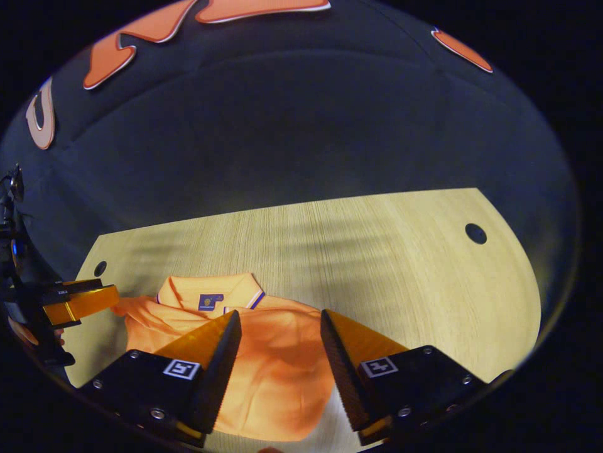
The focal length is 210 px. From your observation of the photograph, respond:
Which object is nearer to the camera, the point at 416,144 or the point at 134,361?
the point at 134,361

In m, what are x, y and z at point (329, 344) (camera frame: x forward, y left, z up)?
(0.109, -0.021, -0.085)

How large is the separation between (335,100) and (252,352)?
0.35 metres

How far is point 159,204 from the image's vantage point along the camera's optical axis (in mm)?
323

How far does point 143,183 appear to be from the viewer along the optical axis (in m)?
0.28

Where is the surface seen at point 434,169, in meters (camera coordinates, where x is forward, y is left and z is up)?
(0.303, -0.252, 0.119)

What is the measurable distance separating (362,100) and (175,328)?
41.3 centimetres

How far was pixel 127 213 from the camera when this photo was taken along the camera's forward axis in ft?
1.09

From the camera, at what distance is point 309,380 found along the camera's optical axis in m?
0.15

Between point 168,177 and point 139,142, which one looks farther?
point 168,177

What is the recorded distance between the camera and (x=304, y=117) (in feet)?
0.75

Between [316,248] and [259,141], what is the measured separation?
0.19 meters

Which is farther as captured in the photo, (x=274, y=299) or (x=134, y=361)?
(x=274, y=299)

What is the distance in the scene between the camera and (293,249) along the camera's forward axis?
0.29 metres

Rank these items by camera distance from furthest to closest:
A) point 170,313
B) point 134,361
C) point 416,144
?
point 416,144
point 170,313
point 134,361

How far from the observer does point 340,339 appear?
0.10 metres

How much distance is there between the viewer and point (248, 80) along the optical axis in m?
0.17

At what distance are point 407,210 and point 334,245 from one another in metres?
0.15

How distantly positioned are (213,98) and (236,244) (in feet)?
0.81

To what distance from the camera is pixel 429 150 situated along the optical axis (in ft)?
0.89

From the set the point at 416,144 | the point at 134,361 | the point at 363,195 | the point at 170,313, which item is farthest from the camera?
the point at 363,195

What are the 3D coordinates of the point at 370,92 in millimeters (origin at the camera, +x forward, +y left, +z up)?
(197, -97, 195)

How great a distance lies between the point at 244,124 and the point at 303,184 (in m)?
0.14
